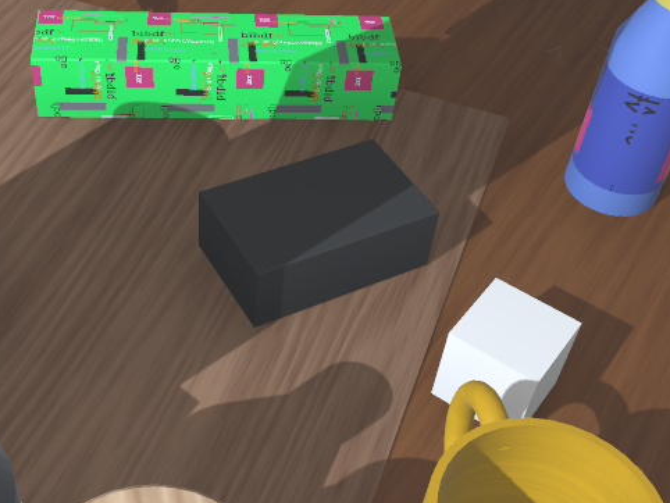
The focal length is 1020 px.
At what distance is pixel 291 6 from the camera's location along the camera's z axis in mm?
650

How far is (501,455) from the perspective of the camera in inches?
13.38

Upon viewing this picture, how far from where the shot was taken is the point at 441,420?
433 millimetres

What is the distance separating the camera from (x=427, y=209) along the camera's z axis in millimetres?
472

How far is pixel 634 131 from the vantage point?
50.2cm

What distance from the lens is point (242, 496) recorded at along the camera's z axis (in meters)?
0.394

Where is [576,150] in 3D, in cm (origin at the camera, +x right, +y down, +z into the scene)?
(12.4, -5.2, 54.0)

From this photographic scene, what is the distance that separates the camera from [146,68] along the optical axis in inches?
20.93

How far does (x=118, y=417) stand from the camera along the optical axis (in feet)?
1.359

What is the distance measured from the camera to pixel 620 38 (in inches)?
19.35

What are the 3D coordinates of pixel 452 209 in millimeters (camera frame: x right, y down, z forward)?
(60, -21, 528)

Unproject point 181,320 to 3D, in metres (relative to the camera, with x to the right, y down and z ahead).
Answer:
(-0.069, 0.031, 0.455)
